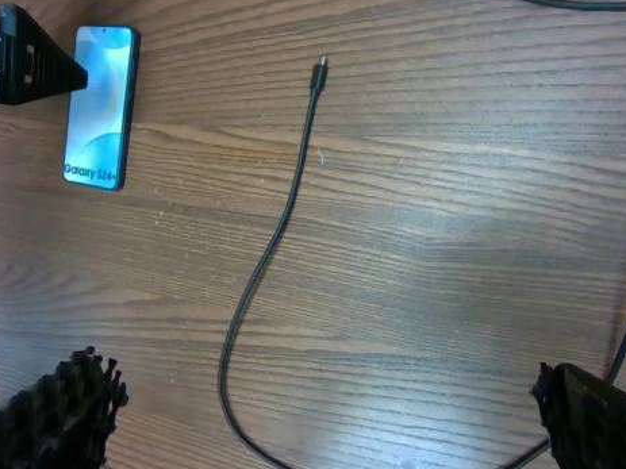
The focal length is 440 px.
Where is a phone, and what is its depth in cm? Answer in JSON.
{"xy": [106, 43], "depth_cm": 42.1}
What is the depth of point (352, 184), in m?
0.354
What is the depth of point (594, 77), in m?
0.294
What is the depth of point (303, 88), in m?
0.365
